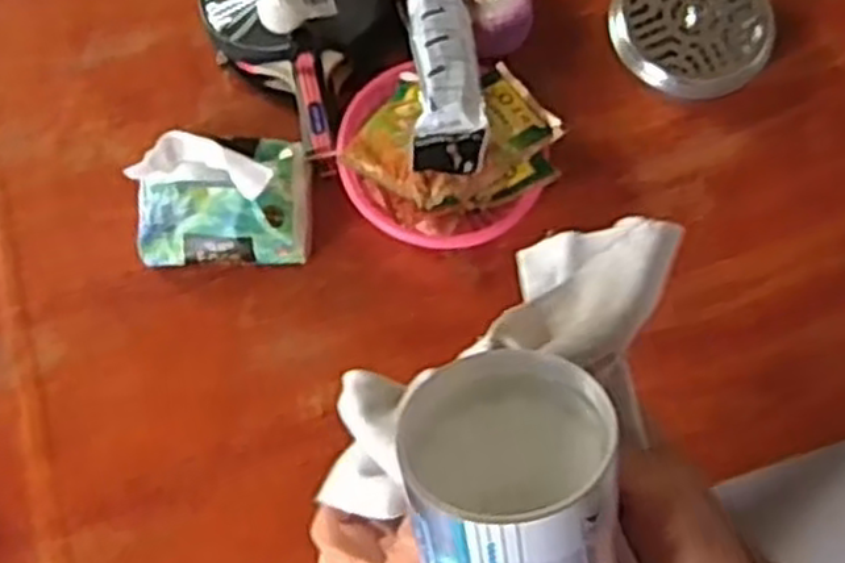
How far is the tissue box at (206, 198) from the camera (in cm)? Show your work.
Edges: (123, 174), (311, 174)
Actual size ≈ 15.2 cm
Size in the image = 311 - 123 = 188 px
Focal length ≈ 970 px
Distance = focal length * actual size / size in the image = 970 * 15.2 / 188 = 78.4 cm
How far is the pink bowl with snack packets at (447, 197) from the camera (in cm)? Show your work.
Edges: (337, 135), (563, 135)
Actual size ≈ 19.0 cm
Size in the image = 563 - 337 = 226 px
Distance = focal length * actual size / size in the image = 970 * 19.0 / 226 = 81.5 cm
